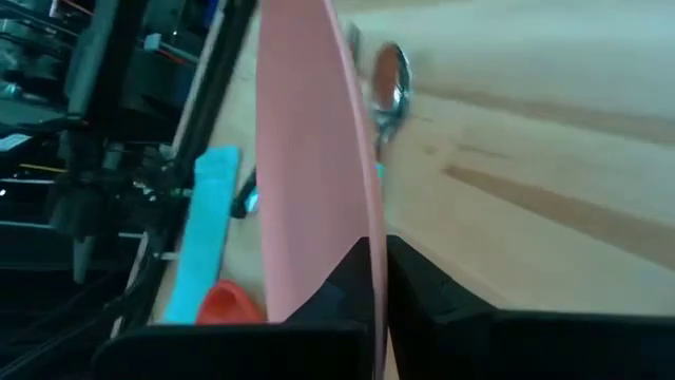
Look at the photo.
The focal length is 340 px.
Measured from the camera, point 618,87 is 15 cm away.
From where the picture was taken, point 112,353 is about 3 cm away.
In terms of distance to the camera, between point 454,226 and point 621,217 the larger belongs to point 454,226.
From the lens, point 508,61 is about 19 cm away.
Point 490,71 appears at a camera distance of 20 cm.
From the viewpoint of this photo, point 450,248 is 20 cm away.
